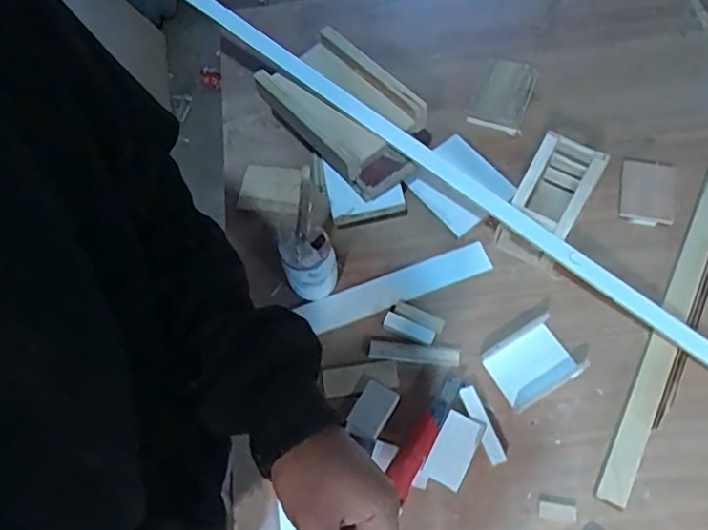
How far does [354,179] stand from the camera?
739 mm

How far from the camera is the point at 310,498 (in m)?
0.344

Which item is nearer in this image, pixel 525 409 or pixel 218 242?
pixel 218 242

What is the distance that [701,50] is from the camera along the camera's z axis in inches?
36.33

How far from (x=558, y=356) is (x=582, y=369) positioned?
3.0 centimetres

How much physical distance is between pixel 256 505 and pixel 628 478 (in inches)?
16.18

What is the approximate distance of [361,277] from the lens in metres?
0.755

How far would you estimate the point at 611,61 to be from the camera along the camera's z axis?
0.893 m

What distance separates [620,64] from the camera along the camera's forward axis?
886 mm

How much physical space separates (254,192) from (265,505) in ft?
1.402

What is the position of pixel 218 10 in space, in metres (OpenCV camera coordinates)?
(-0.186, -0.349, 0.787)

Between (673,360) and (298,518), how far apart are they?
0.518 m

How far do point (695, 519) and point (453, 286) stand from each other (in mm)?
361

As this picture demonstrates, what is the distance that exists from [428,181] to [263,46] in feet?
0.951

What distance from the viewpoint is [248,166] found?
86.0 cm

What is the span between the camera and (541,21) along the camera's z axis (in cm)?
99.2

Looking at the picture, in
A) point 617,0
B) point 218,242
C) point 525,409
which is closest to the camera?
point 218,242

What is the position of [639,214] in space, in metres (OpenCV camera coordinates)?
(0.384, -0.069, 0.770)

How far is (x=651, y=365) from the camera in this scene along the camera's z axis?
26.49 inches

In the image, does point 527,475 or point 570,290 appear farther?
point 570,290

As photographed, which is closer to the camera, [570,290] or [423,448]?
[423,448]

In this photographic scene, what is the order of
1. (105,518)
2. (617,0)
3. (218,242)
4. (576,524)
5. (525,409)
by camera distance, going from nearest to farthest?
(105,518), (218,242), (576,524), (525,409), (617,0)

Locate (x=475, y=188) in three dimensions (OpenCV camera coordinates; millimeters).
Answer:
(154, -97, 725)
